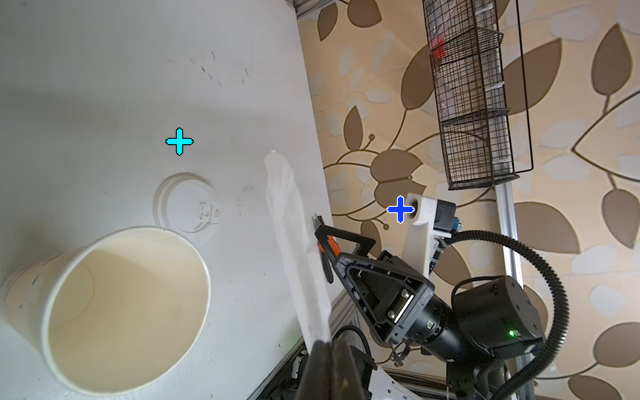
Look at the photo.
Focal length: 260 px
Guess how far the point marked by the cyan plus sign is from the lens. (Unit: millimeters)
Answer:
367
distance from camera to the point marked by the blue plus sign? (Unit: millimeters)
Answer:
687
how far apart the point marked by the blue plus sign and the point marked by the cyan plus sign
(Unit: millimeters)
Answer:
525
